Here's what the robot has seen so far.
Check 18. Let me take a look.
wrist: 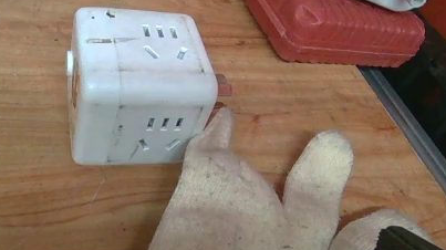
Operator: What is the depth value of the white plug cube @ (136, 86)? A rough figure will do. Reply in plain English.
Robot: 0.17 metres or so.
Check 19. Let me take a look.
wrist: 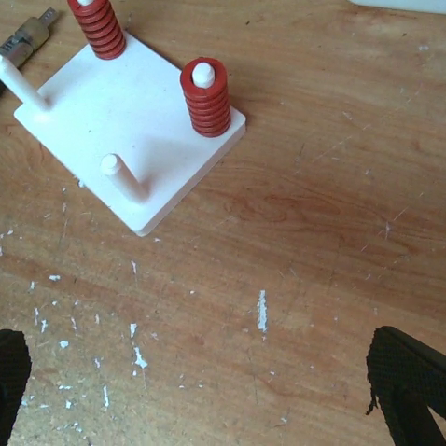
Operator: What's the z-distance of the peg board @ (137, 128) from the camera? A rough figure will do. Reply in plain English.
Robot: Approximately 0.28 metres.
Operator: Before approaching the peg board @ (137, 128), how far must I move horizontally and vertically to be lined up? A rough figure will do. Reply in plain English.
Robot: Move 0.05 metres left and 0.01 metres up to align with the peg board @ (137, 128).
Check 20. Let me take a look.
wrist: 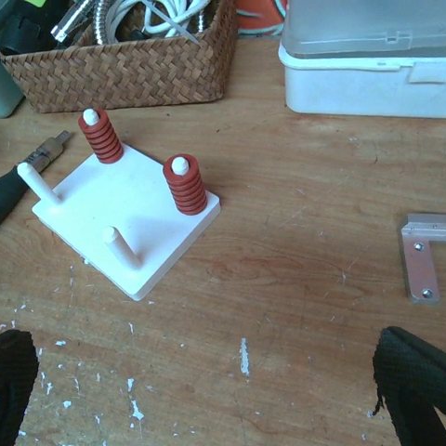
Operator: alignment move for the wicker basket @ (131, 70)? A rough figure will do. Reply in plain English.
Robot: The move is 0.09 metres left and 0.04 metres up.
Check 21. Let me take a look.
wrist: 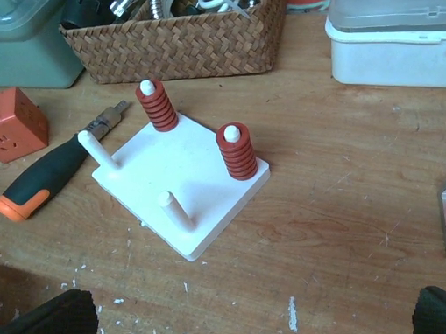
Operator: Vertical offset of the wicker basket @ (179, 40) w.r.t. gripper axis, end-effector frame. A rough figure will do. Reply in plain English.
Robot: About 0.05 metres up.
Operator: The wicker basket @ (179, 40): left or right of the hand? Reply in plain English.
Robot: Left.
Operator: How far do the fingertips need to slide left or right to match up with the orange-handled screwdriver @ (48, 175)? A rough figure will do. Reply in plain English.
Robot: Roughly 0.22 metres left.
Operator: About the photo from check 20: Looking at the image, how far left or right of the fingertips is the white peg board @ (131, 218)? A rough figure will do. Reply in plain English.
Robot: Around 0.07 metres left.
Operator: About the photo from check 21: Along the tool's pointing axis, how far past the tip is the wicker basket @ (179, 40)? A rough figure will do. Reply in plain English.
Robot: The wicker basket @ (179, 40) is 0.36 metres ahead.
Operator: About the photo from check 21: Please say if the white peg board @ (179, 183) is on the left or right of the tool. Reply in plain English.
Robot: Confirmed: left.
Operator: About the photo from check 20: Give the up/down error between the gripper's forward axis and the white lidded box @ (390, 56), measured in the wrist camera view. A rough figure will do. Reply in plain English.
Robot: It's 0.06 metres up.
